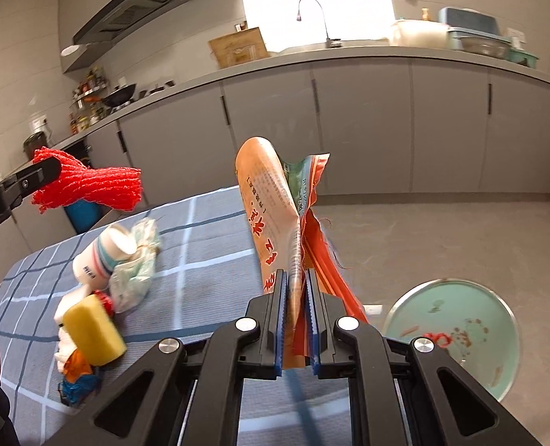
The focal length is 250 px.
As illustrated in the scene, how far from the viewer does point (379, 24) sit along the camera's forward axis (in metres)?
1.057

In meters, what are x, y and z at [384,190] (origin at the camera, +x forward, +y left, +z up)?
(1.138, -0.539, 0.161)

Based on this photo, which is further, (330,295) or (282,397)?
(282,397)

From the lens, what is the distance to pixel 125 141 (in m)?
1.361

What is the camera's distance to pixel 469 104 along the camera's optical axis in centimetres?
75.5

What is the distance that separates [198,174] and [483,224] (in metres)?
1.549

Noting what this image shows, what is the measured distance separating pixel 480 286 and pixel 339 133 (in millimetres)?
921

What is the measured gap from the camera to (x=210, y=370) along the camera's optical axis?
5.6cm

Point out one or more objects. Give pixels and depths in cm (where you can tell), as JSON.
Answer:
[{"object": "orange snack bag", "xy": [270, 201], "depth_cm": 15.9}, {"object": "yellow sponge", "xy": [93, 331], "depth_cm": 18.6}, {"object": "paper cup", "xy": [99, 257], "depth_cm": 26.3}, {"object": "crumpled plastic wrapper", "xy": [137, 269], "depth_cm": 28.2}, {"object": "green basin", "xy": [489, 378]}]

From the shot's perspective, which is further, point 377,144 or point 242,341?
point 377,144

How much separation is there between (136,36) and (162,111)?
1.136 meters

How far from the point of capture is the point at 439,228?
95.9 cm

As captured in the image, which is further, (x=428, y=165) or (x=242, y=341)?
(x=428, y=165)

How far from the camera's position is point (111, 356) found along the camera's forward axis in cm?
19.0

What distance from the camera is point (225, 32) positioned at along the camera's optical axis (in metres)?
1.310

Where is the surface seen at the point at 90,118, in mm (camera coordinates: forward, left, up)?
(1481, 1531, 831)

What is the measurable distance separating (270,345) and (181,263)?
0.936 ft

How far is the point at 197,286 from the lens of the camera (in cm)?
28.4
